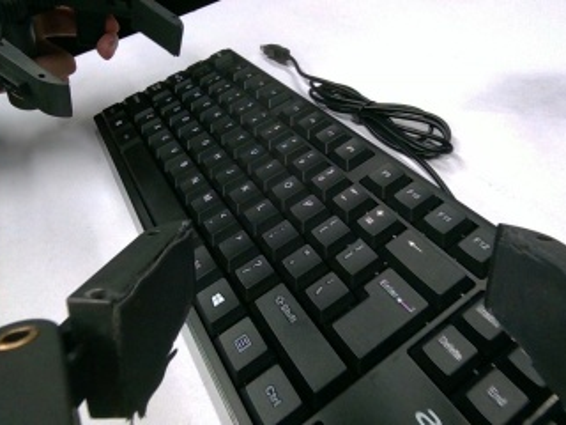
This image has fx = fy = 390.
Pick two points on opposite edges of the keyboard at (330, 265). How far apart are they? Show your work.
Real size ≈ 12.8 cm
Endpoints: (192, 330), (462, 205)
Apparent size = √((462 - 192)² + (330 - 205)²) = 298 px
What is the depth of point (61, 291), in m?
0.208
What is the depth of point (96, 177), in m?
0.273
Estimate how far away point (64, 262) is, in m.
0.222
